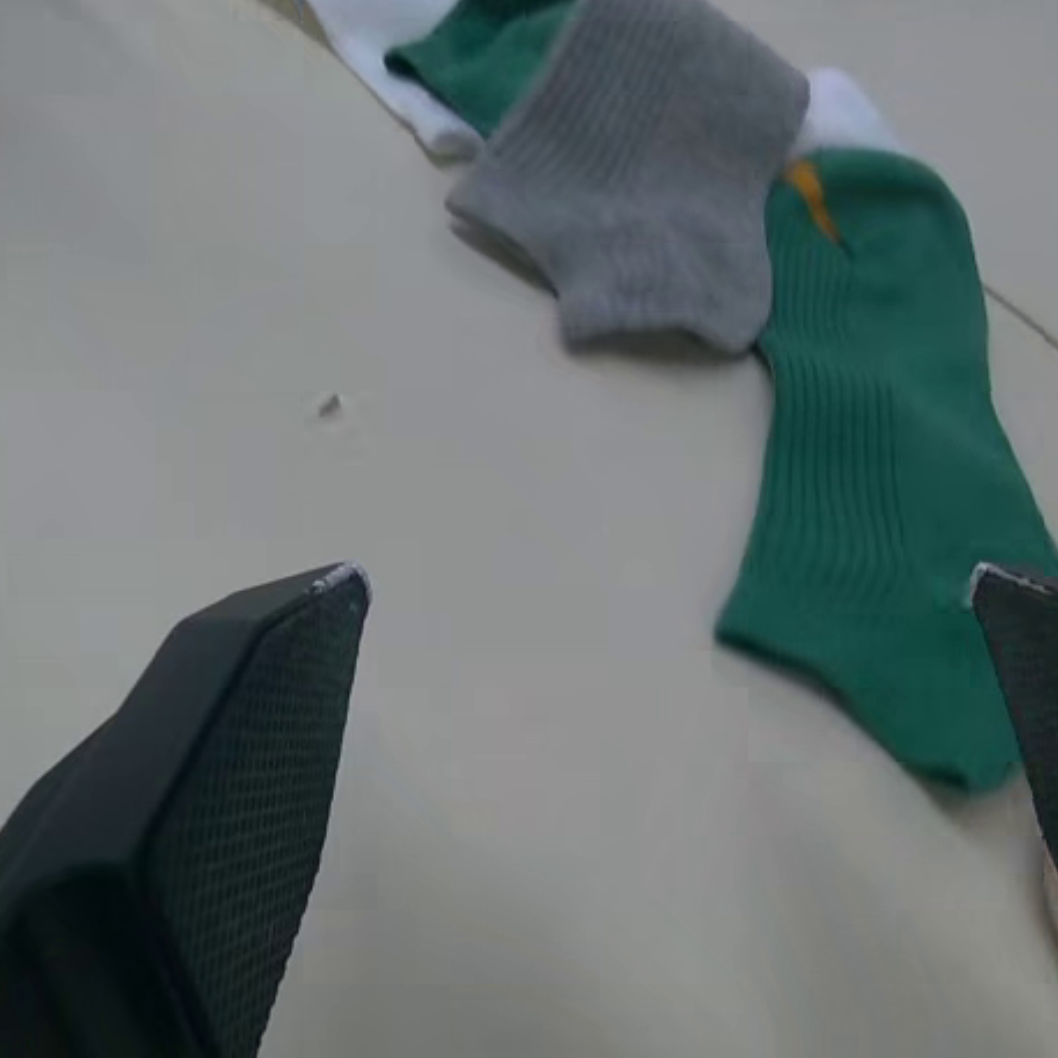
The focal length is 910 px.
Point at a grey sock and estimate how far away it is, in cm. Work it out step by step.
Position in the image: (642, 149)
Endpoints: (526, 97), (762, 234)
Size in the image = sqrt((762 - 526)^2 + (234 - 97)^2) = 273 px
Actual size: about 7.9 cm
Distance from the camera = focal length * actual size / size in the image = 910 * 7.9 / 273 = 26.3 cm
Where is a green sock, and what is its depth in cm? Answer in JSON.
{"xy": [894, 489], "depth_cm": 21.7}
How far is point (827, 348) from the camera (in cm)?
25.0
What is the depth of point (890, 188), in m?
0.288
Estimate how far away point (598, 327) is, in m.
0.233
